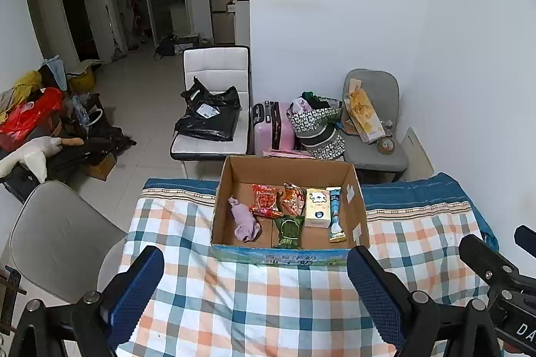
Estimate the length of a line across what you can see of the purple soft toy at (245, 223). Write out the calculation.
True size ≈ 9.5 cm
Opposite edges: (242, 203), (249, 241)
Size in the image = √((249 - 242)² + (241 - 203)²) = 39 px
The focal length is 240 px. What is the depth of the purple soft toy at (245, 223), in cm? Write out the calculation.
Distance from the camera = focal length × true size / size in the image = 240 × 9.5 / 39 = 58.5 cm
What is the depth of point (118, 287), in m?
0.075
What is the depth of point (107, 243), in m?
0.809
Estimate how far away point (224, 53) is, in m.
1.195
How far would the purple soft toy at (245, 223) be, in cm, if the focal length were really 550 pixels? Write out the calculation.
Distance from the camera = focal length × true size / size in the image = 550 × 9.5 / 39 = 134.0 cm
